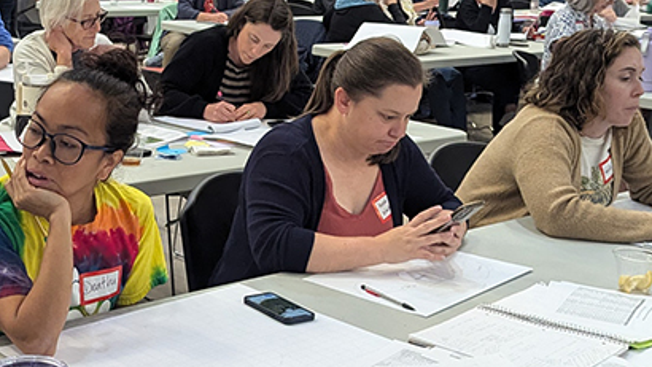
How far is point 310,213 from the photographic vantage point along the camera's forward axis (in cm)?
237

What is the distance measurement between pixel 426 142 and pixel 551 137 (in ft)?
3.39

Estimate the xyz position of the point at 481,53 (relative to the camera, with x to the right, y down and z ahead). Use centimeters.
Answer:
(94, -80, 657)

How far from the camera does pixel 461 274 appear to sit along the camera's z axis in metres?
2.25

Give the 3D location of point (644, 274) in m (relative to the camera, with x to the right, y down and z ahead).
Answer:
(0.63, 0.18, 2.21)

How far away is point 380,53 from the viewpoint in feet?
7.76

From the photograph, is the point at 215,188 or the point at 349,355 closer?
the point at 349,355

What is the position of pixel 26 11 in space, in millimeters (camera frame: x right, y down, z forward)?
(-2631, -1510, 8899)

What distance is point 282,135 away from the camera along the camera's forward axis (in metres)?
2.40

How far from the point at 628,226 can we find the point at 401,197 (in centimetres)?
53

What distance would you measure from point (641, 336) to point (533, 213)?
0.74 metres

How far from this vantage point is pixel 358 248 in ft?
7.17

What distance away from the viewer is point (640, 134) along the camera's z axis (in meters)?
2.98

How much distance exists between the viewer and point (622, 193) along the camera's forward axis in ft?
10.1

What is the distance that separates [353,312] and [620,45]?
1193 millimetres

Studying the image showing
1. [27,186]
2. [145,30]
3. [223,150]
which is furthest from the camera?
[145,30]

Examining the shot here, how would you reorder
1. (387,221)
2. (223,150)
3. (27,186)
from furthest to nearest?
(223,150), (387,221), (27,186)

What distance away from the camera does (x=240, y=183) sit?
254 centimetres

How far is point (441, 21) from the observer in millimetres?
8499

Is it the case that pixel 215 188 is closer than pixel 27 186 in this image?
No

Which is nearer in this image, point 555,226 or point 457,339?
point 457,339

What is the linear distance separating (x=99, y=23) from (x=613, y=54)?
2.07 m

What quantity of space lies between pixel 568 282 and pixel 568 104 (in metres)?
0.68
